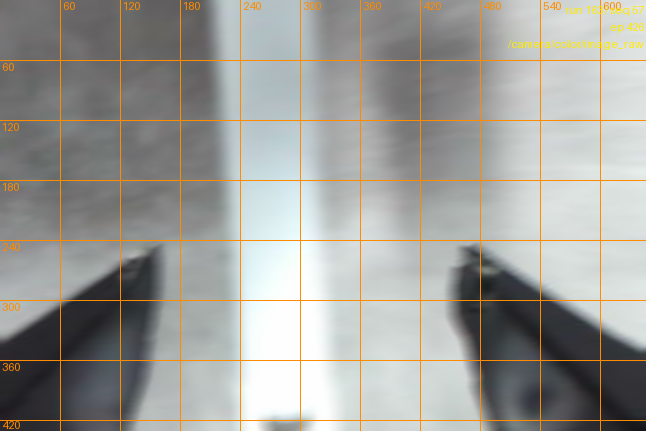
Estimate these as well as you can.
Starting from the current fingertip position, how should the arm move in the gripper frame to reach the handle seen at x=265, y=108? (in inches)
Left 0.4 inches, then up 0.8 inches, then forward 1.3 inches
